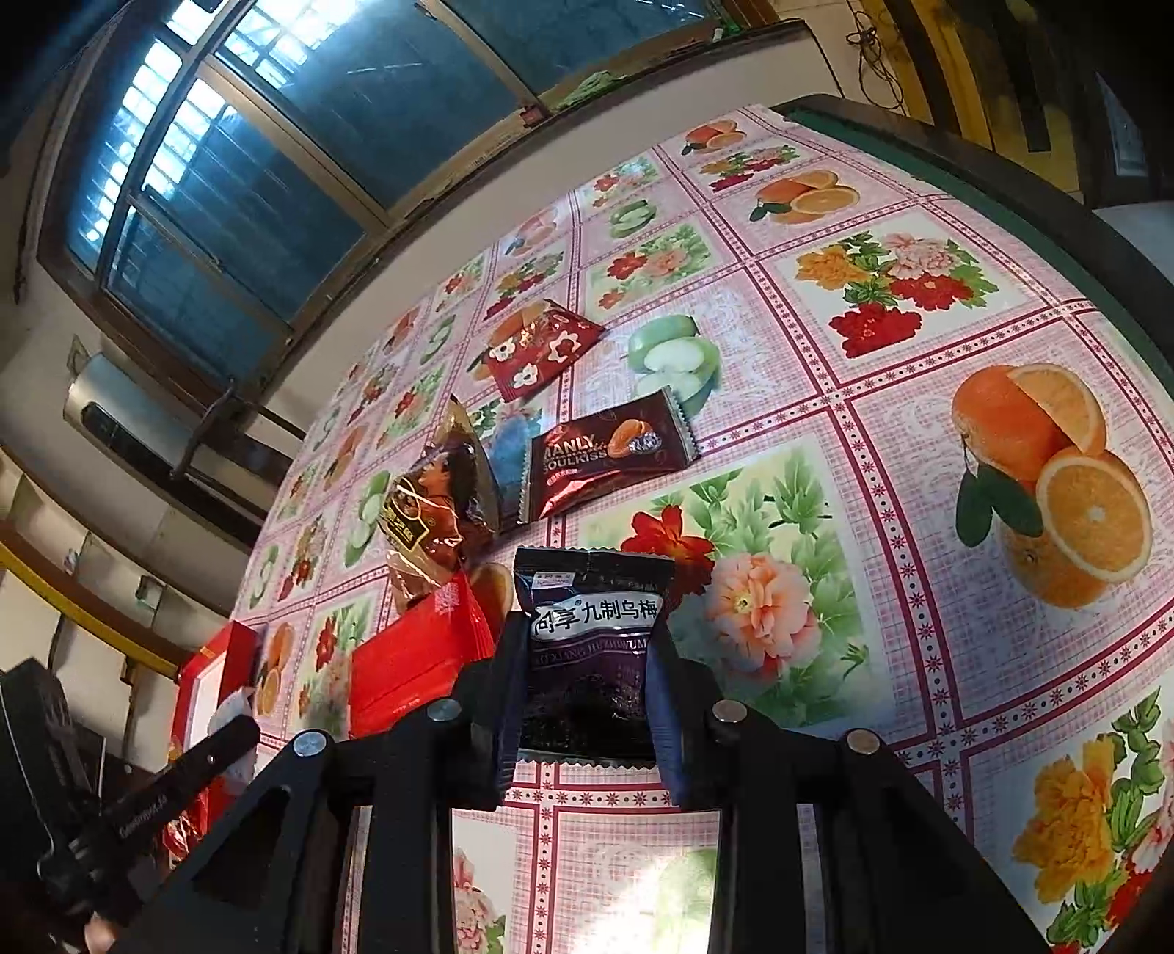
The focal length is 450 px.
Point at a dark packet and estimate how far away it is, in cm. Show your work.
Position in the image: (593, 455)
Opposite edges: (523, 481), (686, 423)
Span in the image = sqrt((686 - 523)**2 + (481 - 423)**2) = 173 px
Physical span ~ 7.4 cm
Distance from the camera = focal length * physical span / span in the image = 450 * 7.4 / 173 = 19.2 cm
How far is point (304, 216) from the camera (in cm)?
113.6
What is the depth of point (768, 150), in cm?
28.9
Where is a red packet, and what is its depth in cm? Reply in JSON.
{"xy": [548, 339], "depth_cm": 25.6}
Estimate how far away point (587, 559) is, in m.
0.124
